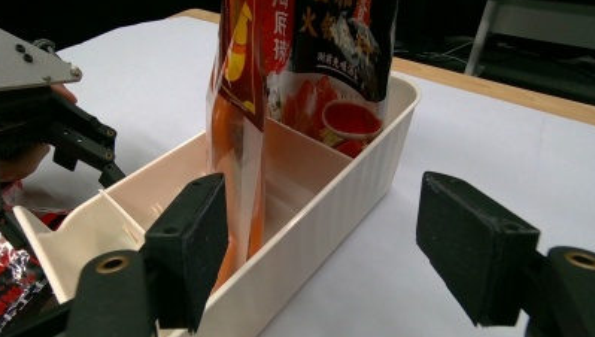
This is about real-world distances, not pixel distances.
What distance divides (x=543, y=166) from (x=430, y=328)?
0.20 meters

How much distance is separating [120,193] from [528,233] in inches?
9.46

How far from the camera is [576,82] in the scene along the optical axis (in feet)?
5.18

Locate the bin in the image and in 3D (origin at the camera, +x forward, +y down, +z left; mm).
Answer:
(352,178), at (183, 5, -31)

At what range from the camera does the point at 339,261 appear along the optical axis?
236 millimetres

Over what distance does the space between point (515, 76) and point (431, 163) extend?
173.9cm

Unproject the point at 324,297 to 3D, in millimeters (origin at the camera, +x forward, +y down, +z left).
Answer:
(217, 87, -18)

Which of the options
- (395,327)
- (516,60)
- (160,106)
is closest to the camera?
(395,327)

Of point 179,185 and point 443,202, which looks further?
point 179,185

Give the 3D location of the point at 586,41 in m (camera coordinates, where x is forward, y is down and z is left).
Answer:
(1.309, -0.512, -1.161)

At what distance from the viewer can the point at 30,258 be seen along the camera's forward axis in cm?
23.4

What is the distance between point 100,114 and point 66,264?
0.28 meters

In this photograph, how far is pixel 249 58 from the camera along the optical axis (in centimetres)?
8.3

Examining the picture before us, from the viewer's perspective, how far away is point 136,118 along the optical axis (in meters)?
0.39

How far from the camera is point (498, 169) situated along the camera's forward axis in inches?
11.56

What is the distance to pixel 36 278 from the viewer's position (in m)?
0.23

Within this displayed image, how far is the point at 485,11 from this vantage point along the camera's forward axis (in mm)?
1432

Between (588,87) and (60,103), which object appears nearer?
(60,103)
